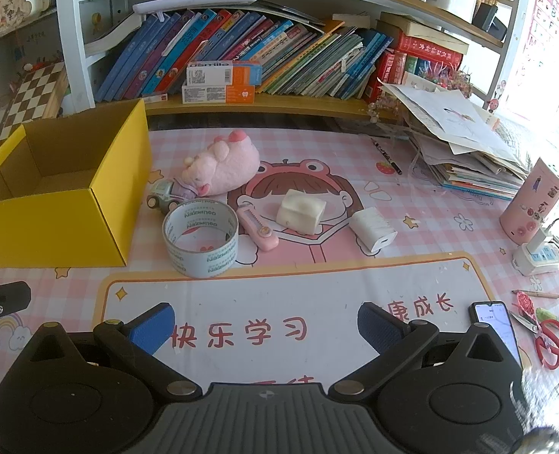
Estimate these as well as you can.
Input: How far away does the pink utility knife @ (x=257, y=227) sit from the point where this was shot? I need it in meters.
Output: 0.341 m.
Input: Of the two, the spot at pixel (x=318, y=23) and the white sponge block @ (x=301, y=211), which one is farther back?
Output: The spot at pixel (x=318, y=23).
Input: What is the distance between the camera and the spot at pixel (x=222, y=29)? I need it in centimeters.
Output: 46.5 cm.
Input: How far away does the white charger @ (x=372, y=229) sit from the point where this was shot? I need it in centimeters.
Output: 34.7 cm.
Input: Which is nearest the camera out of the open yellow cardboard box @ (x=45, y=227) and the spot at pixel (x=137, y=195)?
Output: The open yellow cardboard box @ (x=45, y=227).
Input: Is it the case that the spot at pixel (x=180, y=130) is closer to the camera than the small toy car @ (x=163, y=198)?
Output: Nope.
